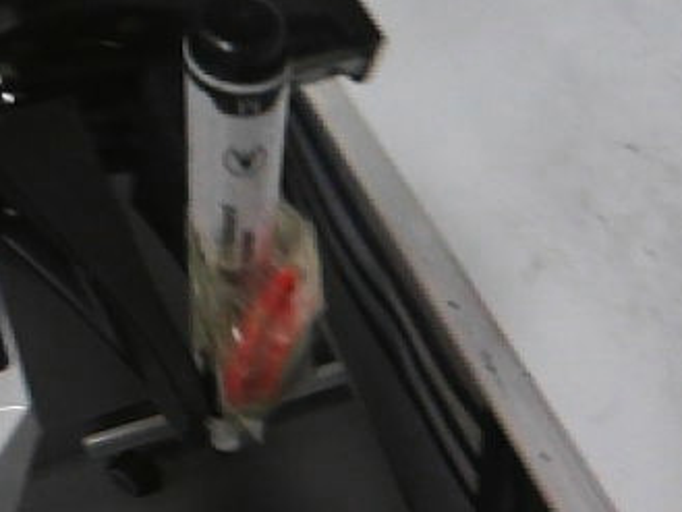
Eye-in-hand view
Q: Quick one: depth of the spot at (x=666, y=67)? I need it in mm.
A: 340 millimeters
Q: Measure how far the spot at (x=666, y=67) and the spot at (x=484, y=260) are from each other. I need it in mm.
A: 98 millimeters
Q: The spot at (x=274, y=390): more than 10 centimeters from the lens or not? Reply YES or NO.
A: YES
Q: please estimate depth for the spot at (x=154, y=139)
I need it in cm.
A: 23.3 centimeters
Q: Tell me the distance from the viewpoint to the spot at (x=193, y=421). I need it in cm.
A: 20.6 centimeters
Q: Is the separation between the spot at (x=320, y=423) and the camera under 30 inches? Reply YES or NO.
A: NO
